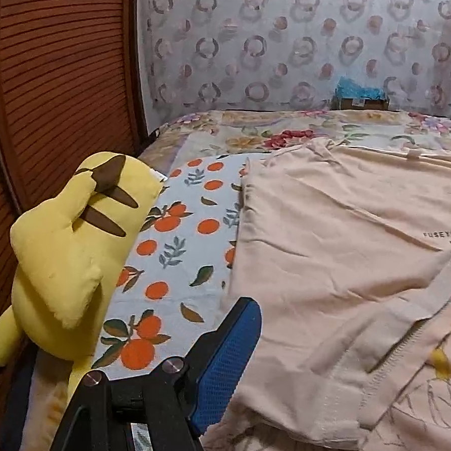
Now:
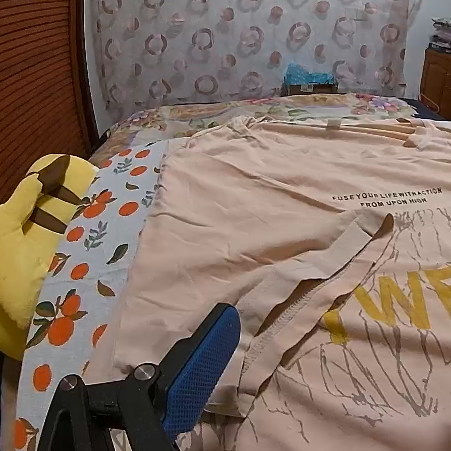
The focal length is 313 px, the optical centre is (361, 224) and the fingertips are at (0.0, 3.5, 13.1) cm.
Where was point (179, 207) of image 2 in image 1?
[273, 233]
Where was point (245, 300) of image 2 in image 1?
[361, 339]
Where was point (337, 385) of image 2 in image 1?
[444, 417]
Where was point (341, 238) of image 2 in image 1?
[439, 278]
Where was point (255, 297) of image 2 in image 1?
[370, 337]
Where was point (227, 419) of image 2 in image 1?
out of view
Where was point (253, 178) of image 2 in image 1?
[346, 208]
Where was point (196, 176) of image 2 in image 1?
[288, 202]
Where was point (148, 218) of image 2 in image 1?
[239, 242]
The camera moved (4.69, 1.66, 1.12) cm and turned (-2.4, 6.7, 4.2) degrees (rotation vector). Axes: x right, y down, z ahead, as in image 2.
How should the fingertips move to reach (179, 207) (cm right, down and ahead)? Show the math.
Match in image 1: (273, 233)
Lens distortion: too large to triangulate
Depth ≈ 21.2 cm
Right of the camera ≈ -14.1 cm
Down from the camera ≈ -1.3 cm
Offset = (right, down, depth) − fingertips = (-14.1, -1.3, 21.2) − (0.0, 3.5, 13.1) = (-14.1, -4.8, 8.1) cm
Between the fingers? no
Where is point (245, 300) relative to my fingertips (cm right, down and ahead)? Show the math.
Match in image 1: (361, 339)
Lens distortion: too large to triangulate
Depth ≈ 15.7 cm
Right of the camera ≈ -6.2 cm
Down from the camera ≈ 4.1 cm
Offset = (right, down, depth) − fingertips = (-6.2, 4.1, 15.7) − (0.0, 3.5, 13.1) = (-6.2, 0.6, 2.6) cm
Between the fingers? no
